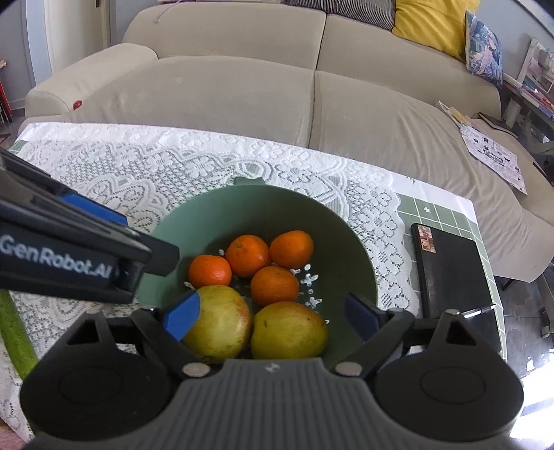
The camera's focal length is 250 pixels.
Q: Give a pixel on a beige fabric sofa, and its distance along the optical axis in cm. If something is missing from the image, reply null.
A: (225, 93), 60.5 cm
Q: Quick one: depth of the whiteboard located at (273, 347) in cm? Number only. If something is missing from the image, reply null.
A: null
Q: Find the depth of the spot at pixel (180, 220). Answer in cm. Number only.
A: 23.5
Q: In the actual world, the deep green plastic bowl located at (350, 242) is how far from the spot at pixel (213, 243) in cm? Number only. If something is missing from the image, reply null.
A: 14.5
